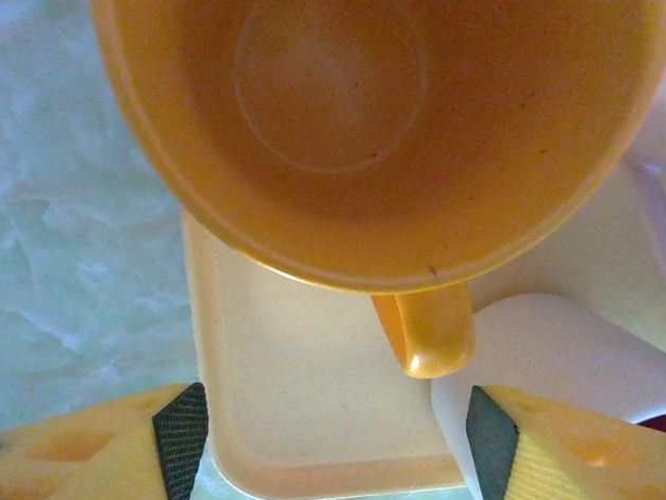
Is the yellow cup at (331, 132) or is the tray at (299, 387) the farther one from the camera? tray
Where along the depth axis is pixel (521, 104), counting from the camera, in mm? 90
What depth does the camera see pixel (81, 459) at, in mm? 63
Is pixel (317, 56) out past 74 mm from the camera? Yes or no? yes
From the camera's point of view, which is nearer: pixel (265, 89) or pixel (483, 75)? pixel (483, 75)
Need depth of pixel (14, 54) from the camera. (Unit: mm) 139
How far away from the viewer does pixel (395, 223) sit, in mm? 88
